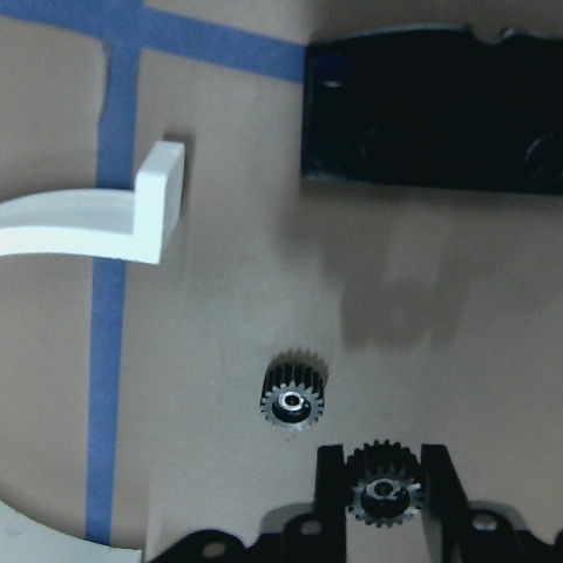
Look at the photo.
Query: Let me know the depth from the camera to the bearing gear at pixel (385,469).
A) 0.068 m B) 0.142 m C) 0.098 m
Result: B)
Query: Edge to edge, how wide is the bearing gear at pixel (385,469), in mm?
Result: 17 mm
